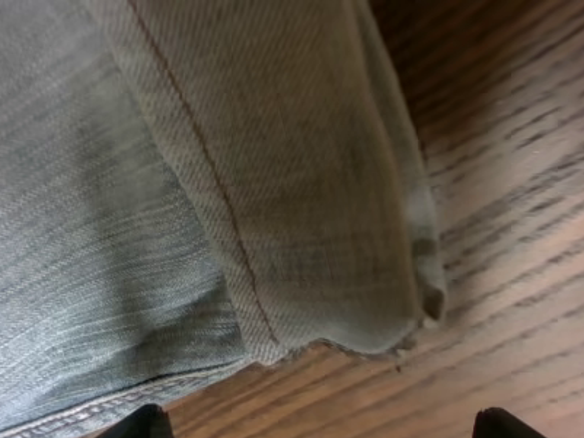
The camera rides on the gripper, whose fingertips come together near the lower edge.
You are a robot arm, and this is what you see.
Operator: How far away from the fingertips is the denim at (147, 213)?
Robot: approx 5.4 centimetres
